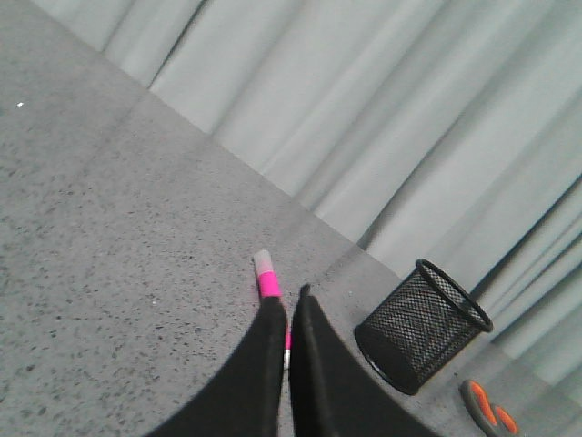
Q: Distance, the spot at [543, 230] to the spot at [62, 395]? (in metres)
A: It comes to 0.782 metres.
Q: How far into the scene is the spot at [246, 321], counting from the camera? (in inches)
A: The spot at [246, 321] sits about 13.1 inches away.
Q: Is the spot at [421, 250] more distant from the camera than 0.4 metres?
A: Yep
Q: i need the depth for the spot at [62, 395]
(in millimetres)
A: 192 millimetres from the camera.
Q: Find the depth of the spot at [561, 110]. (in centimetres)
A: The spot at [561, 110] sits about 66.1 centimetres away.
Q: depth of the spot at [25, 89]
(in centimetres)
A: Around 38.7 centimetres.
